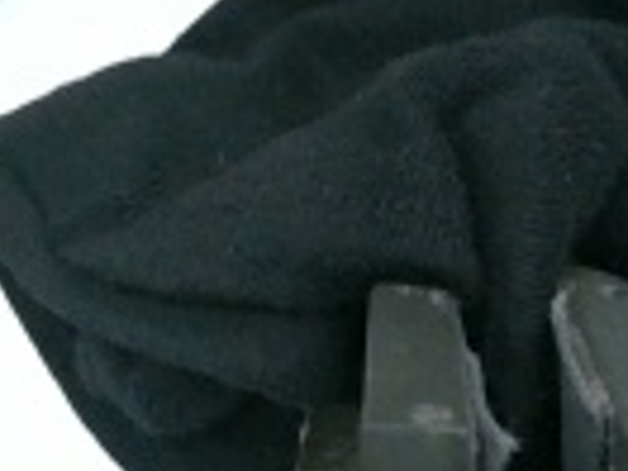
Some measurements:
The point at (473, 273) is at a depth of 4.4 inches.
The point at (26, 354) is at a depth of 9.6 inches.
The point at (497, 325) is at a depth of 4.2 inches.
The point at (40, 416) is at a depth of 9.3 inches.
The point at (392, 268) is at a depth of 4.4 inches.
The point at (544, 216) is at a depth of 4.3 inches.
